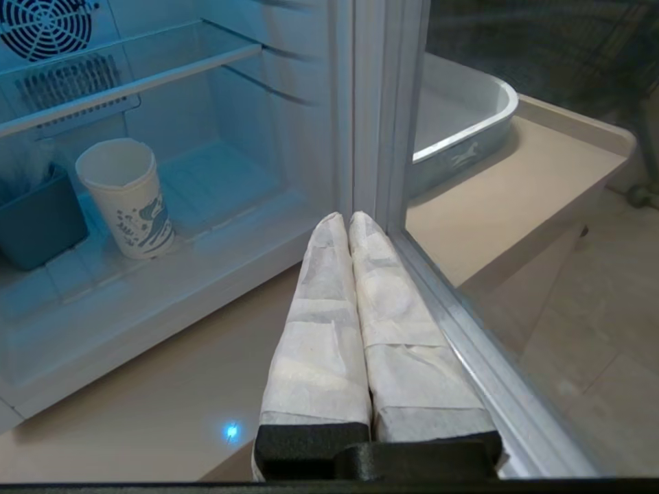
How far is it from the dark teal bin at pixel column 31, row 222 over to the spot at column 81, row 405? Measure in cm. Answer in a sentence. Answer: Going straight from the dark teal bin at pixel column 31, row 222 to the spot at column 81, row 405 covers 17.6 cm.
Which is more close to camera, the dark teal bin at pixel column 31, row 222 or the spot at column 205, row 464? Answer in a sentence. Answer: Out of the dark teal bin at pixel column 31, row 222 and the spot at column 205, row 464, closest to the camera is the spot at column 205, row 464.
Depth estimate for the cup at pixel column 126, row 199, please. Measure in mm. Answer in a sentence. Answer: The cup at pixel column 126, row 199 lies at roughly 373 mm from the camera.
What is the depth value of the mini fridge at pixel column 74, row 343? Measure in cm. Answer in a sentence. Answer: The camera sees the mini fridge at pixel column 74, row 343 at a depth of 37.0 cm.
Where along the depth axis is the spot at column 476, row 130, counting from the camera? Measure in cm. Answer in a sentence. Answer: Looking through the camera, the spot at column 476, row 130 is about 61.7 cm away.
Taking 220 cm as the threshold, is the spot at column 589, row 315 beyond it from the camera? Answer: nope
